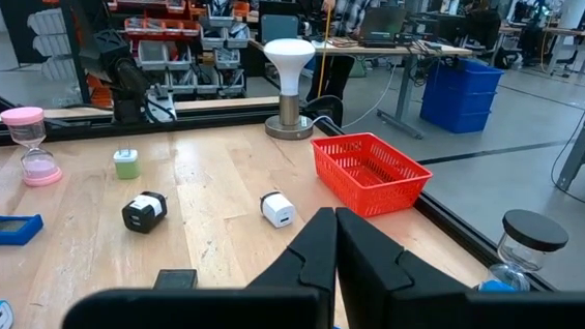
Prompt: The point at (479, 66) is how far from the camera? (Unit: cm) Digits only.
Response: 288.1

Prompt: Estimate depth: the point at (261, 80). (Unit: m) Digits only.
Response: 3.765

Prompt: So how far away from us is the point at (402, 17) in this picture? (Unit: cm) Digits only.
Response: 264.6

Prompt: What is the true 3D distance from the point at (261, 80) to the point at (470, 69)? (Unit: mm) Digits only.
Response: 2105

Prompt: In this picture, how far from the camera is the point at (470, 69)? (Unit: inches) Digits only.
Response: 109.5

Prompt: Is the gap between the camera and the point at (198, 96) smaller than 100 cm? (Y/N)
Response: N

